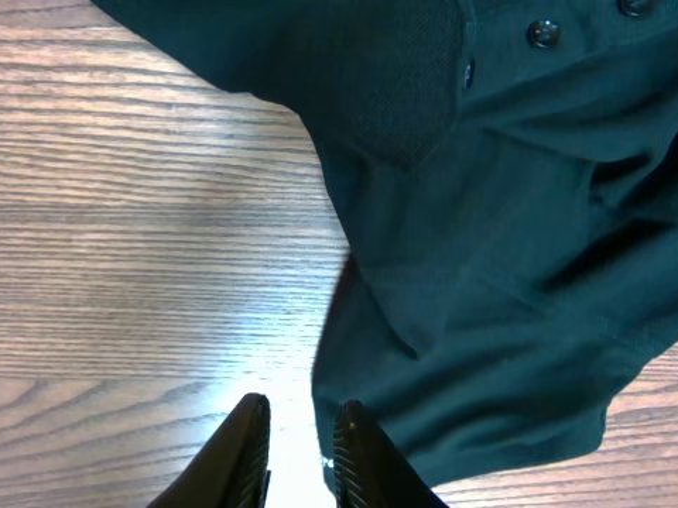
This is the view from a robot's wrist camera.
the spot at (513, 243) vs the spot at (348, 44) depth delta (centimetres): 6.6
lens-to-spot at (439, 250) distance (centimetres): 20.3
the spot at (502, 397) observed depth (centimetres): 23.5
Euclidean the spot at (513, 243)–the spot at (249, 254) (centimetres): 12.0
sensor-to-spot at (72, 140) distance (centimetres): 18.9
